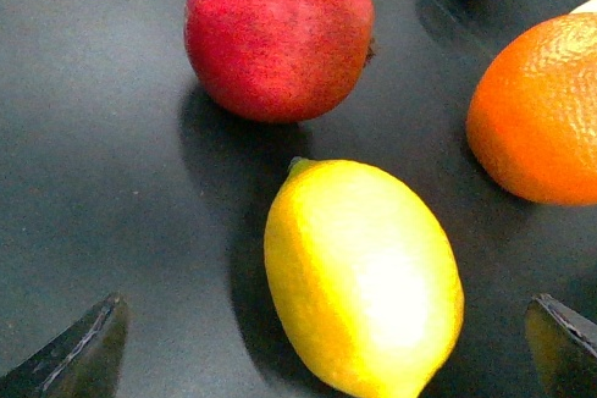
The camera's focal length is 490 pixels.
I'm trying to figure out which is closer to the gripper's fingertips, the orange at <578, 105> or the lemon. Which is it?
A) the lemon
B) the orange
A
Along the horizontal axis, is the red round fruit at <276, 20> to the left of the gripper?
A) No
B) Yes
B
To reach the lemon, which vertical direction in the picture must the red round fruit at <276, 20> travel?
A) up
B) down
B
